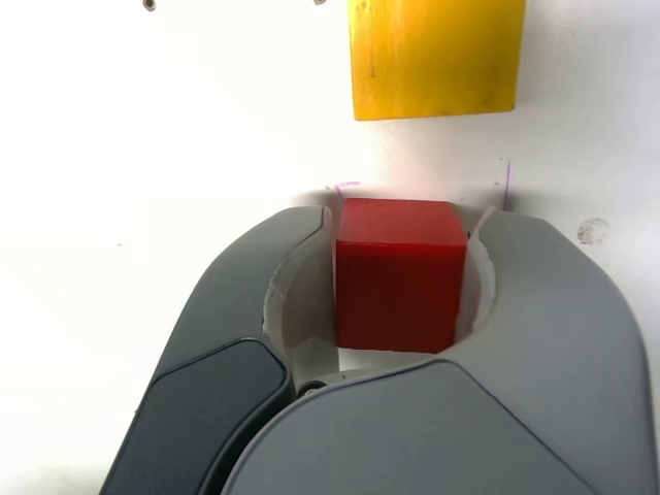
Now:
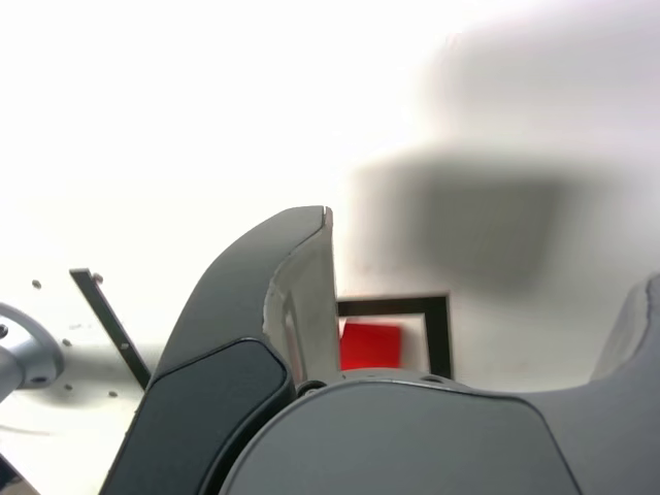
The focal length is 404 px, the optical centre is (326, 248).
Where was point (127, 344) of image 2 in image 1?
out of view
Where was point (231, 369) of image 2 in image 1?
on the gripper
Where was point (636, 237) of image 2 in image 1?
out of view
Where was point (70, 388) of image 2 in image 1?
out of view
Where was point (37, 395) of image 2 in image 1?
out of view
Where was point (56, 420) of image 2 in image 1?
out of view
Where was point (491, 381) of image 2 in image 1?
out of view
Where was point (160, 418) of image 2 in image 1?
on the gripper
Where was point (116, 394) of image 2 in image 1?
out of view
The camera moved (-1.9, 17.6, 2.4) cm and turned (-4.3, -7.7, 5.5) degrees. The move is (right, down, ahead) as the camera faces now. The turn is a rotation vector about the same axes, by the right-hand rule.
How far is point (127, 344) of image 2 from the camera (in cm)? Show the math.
Same point in image 1: out of view, so can't triangulate
Depth by eye ~ 35.3 cm
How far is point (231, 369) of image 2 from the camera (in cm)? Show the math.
Same point in image 1: it moves with the camera, so can't triangulate
Depth by eye ~ 7.0 cm
